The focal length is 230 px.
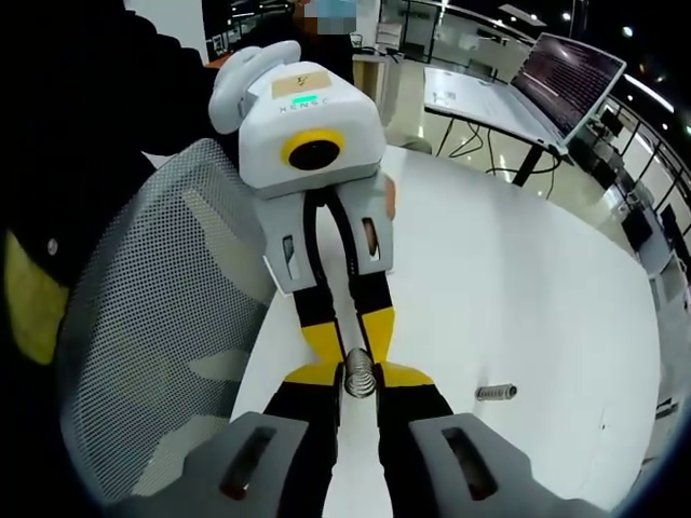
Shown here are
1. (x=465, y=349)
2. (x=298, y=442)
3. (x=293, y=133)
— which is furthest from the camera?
(x=465, y=349)

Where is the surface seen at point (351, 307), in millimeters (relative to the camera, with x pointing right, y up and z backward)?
(-3, -47, -246)

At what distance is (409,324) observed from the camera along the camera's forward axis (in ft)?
0.780

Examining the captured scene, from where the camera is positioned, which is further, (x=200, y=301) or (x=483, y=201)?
(x=483, y=201)

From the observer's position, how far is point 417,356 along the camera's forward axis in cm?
21.9

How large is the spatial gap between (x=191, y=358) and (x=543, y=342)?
1.399ft

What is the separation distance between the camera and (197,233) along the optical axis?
0.176m

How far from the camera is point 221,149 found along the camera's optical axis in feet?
0.569

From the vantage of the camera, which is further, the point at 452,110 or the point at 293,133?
the point at 452,110

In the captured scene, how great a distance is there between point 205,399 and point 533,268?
484 millimetres

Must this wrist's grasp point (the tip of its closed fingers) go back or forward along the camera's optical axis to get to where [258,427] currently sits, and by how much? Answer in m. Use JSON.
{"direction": "back", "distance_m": 0.075}

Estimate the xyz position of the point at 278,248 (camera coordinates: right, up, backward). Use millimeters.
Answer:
(-46, 9, -132)

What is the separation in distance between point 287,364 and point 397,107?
8.829 feet

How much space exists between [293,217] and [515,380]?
0.962 ft

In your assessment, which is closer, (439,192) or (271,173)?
(271,173)

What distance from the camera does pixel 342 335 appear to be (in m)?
0.230

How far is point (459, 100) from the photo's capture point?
10.87 inches

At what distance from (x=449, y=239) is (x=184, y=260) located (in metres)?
0.319

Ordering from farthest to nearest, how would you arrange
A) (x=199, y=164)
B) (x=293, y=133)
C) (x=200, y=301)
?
(x=200, y=301), (x=199, y=164), (x=293, y=133)

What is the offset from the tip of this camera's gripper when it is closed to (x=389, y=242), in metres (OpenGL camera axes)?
(0.018, 0.075, -0.014)

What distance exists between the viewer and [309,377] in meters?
0.089

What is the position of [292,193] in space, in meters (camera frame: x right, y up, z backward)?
(-0.036, 0.041, -0.127)

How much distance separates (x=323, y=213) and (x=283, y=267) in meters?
0.196

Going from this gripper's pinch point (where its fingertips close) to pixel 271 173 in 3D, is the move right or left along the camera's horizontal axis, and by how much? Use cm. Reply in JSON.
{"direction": "left", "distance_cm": 3.9}

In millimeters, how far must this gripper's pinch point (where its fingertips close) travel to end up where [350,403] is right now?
101

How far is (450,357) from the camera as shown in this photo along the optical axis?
0.218 metres

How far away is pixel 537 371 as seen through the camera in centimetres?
20.0
